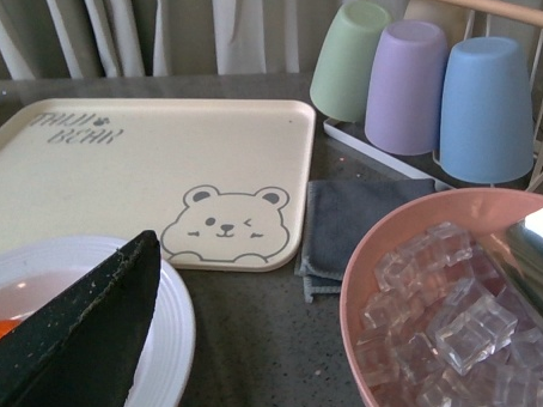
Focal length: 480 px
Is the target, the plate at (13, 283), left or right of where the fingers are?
left

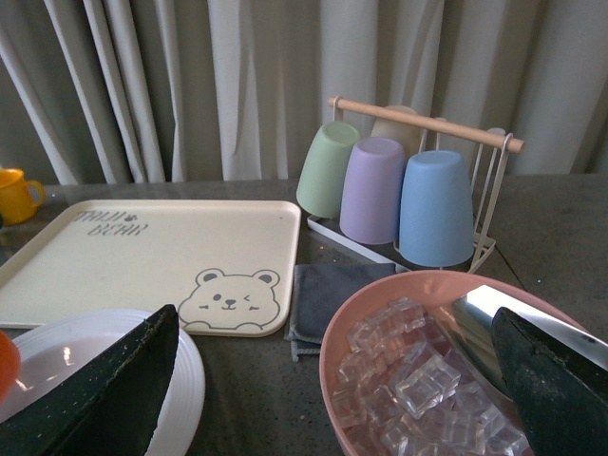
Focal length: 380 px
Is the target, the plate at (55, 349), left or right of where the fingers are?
left

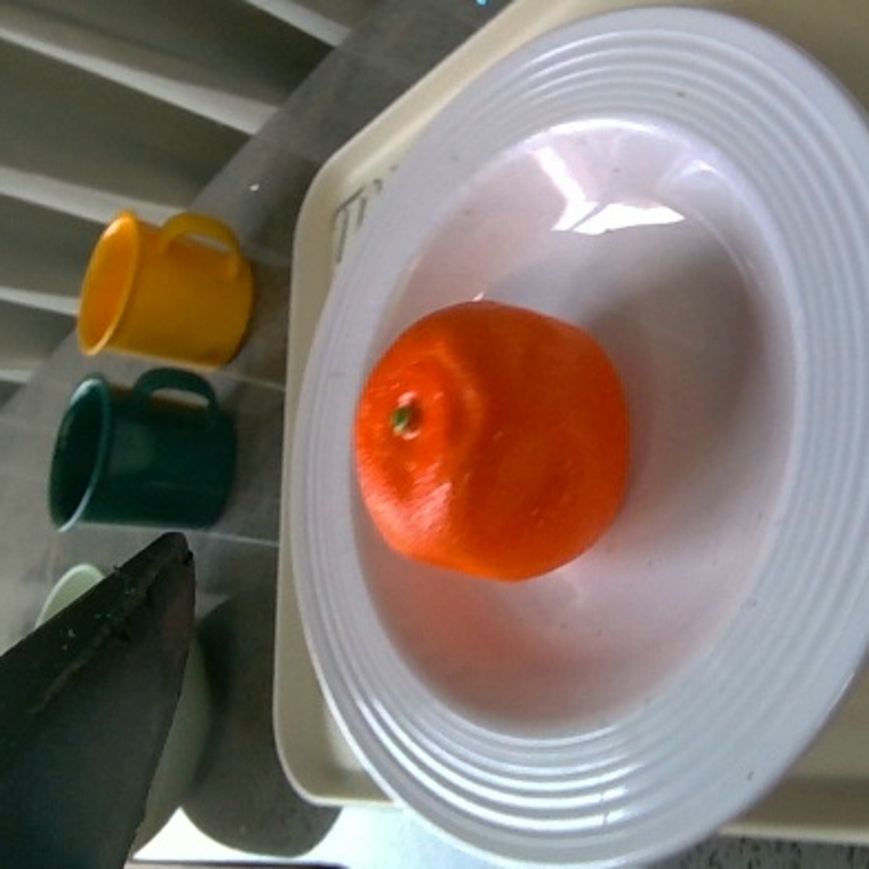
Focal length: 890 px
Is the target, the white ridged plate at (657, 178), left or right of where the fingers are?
right

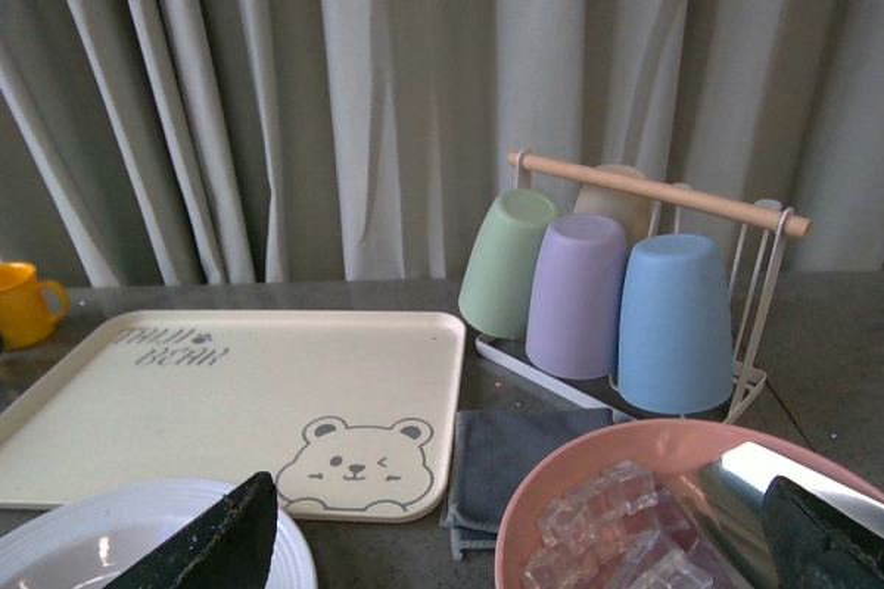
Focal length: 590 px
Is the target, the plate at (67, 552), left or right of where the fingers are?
left

